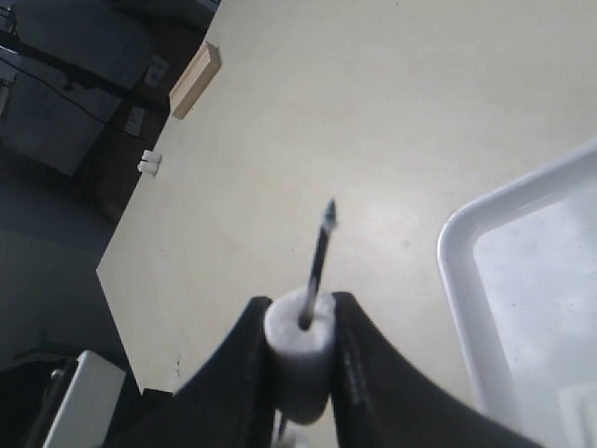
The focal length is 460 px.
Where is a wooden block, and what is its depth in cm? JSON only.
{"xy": [201, 69], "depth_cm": 67.7}
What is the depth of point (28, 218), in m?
1.50
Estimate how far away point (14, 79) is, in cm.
153.8
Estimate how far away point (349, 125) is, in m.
0.40
